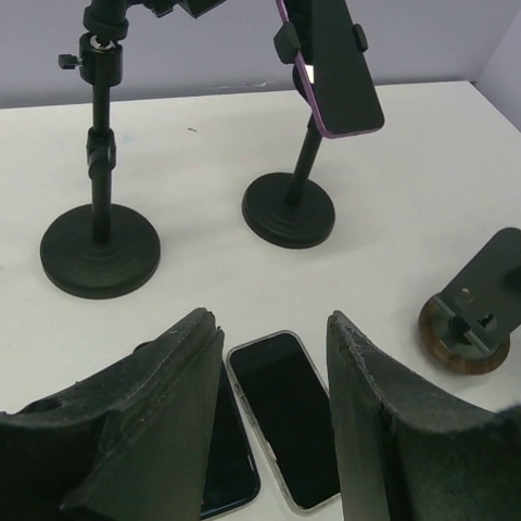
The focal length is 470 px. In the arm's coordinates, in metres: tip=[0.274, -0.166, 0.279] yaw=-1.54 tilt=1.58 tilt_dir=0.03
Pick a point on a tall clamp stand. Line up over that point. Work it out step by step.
Tall clamp stand: pixel (99, 244)
Where the gripper would land: (200, 510)
Error right in the image ≈ -0.127 m
Error up in the image ≈ 0.220 m
Image right, in the arm's axes = (cos(yaw), sin(yaw)) = (cos(-1.54), sin(-1.54)) = (0.031, -1.000)
Image up, in the arm's axes = (-sin(yaw), cos(yaw)) = (1.000, 0.031)
Move = error right × image right + error up × image up = -0.127 × (0.031, -1.000) + 0.220 × (1.000, 0.031) = (0.216, 0.134) m
Target = tip + move = (0.274, -0.166) + (0.216, 0.134) = (0.490, -0.032) m
Length of the move = √(0.216² + 0.134²) = 0.254 m
Lined up before moving (within 0.02 m)? 0.254 ≥ 0.02, so no
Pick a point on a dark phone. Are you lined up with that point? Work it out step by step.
Dark phone: pixel (233, 482)
Where the gripper would land: (200, 510)
Error right in the image ≈ 0.023 m
Error up in the image ≈ 0.019 m
Image right, in the arm's axes = (cos(yaw), sin(yaw)) = (cos(-1.54), sin(-1.54)) = (0.031, -1.000)
Image up, in the arm's axes = (-sin(yaw), cos(yaw)) = (1.000, 0.031)
Move = error right × image right + error up × image up = 0.023 × (0.031, -1.000) + 0.019 × (1.000, 0.031) = (0.020, -0.022) m
Target = tip + move = (0.274, -0.166) + (0.020, -0.022) = (0.294, -0.188) m
Length of the move = √(0.020² + (-0.022)²) = 0.030 m
Lined up (within 0.02 m)? 0.030 ≥ 0.02, so no
